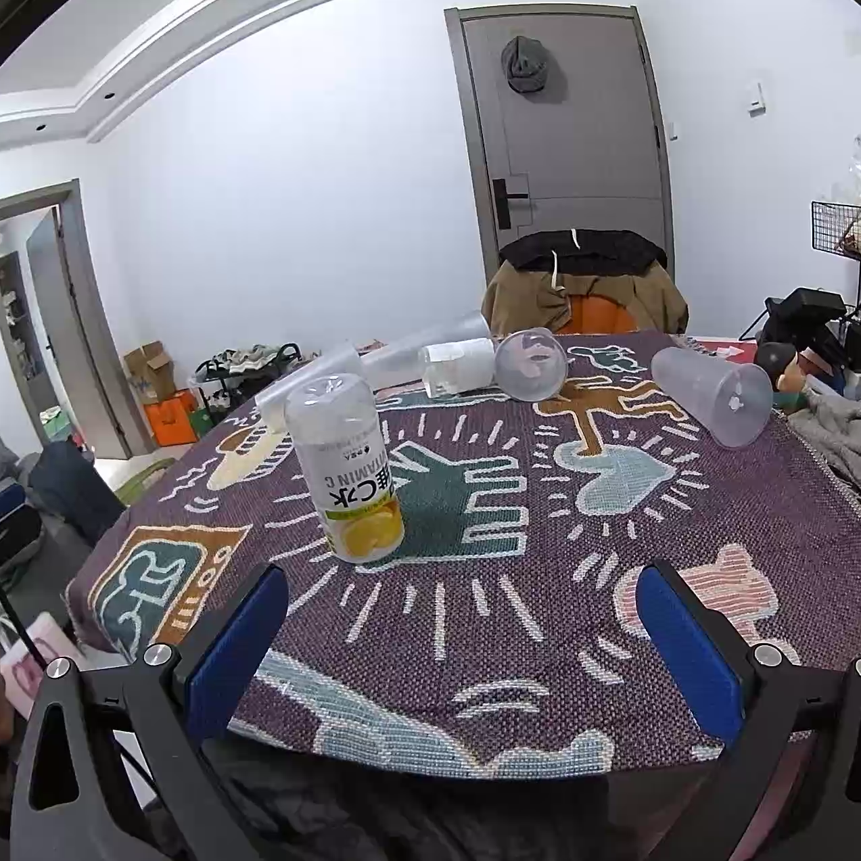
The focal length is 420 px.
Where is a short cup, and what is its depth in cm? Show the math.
Position in the image: (456, 368)
Edge pixels: (454, 341), (463, 392)
Apparent size = √((463 − 454)² + (392 − 341)²) = 52 px
True size ≈ 6.5 cm
Depth = focal length × true size ÷ apparent size = 420 × 6.5 ÷ 52 = 52.5 cm
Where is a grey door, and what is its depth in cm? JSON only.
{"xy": [563, 116], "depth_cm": 131.9}
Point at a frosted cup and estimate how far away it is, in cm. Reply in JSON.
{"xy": [710, 394], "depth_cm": 33.2}
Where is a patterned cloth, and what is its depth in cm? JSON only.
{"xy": [791, 523], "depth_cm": 24.5}
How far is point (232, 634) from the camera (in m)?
0.075
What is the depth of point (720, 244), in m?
1.107
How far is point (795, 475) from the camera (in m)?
0.287
